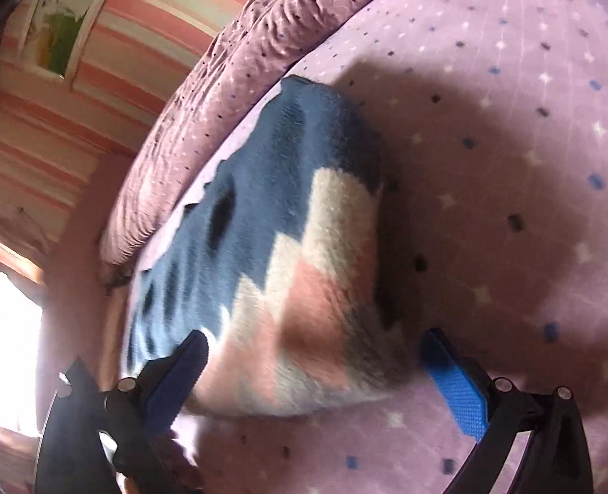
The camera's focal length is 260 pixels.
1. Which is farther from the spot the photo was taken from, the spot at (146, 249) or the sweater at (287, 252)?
the spot at (146, 249)
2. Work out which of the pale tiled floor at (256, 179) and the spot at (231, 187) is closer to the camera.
I don't see the pale tiled floor anywhere in the frame.
